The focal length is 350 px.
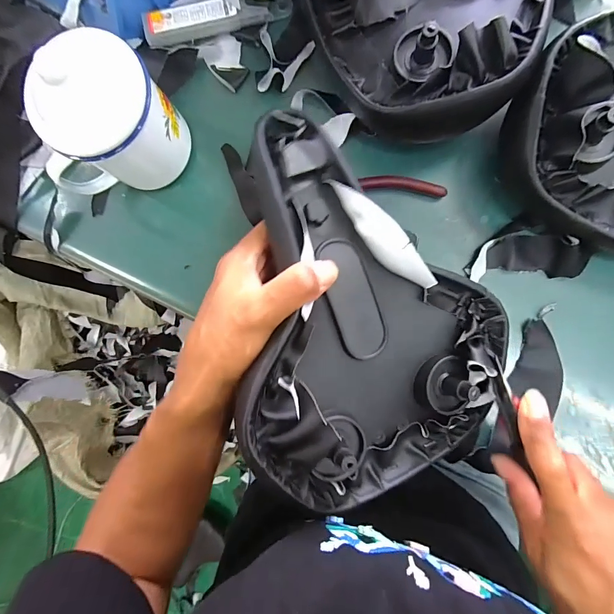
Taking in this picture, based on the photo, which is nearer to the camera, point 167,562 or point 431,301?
point 431,301

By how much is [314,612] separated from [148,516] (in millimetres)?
141

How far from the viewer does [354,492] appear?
235 millimetres

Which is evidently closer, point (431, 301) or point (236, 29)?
point (431, 301)

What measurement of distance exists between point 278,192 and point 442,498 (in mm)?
369

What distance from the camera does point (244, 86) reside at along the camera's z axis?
0.316 m

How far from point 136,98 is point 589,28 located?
0.294 meters

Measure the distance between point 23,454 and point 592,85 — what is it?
158.2cm

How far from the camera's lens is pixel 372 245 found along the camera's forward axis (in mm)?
215

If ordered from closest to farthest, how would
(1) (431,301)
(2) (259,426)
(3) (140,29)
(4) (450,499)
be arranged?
(2) (259,426)
(1) (431,301)
(3) (140,29)
(4) (450,499)

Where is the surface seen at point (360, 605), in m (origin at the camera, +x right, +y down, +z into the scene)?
(0.026, 0.145, 0.172)

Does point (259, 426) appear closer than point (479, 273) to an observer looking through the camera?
Yes

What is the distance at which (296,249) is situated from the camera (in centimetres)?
19.9

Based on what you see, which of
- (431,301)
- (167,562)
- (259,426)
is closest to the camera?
(259,426)

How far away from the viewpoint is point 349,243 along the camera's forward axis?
0.220 meters

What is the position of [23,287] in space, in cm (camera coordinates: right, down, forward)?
(-52.2, -3.6, 65.1)

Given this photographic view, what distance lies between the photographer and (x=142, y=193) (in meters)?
0.331

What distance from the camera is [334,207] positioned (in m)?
0.221

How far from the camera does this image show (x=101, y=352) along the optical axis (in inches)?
30.97

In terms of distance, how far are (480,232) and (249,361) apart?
0.714 feet

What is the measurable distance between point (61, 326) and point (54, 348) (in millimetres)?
49

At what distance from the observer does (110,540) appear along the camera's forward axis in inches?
9.47

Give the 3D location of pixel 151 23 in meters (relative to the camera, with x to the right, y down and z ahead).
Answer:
(-0.132, -0.240, 0.300)
